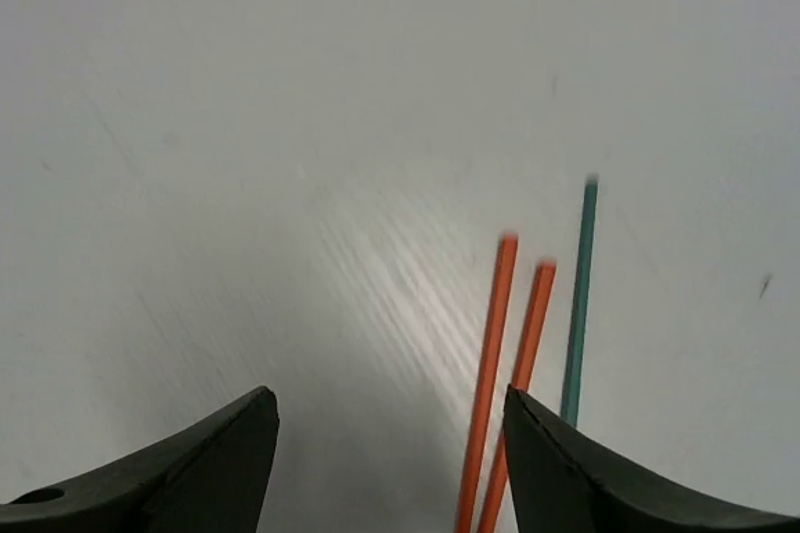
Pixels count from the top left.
From where this photo was taken, how far away is the red-orange chopsticks seen at <482, 407>?
229 millimetres
What distance is the dark green chopstick seen at <579, 291> from the camera at?
236 millimetres
What lateral offset do the fingertips have to make up to be aligned with the red-orange chopsticks seen at <482, 407>?
right 35 millimetres
Should the end effector go left or right so it's aligned with the dark green chopstick seen at <579, 291>?
right
